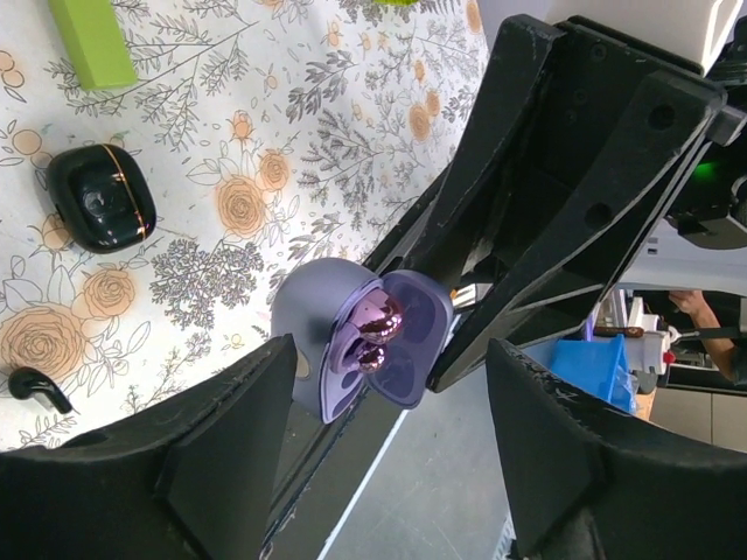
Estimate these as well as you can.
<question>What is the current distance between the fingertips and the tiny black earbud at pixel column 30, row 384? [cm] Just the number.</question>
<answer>18.5</answer>
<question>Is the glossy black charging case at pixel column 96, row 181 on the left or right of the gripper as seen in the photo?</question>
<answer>left</answer>
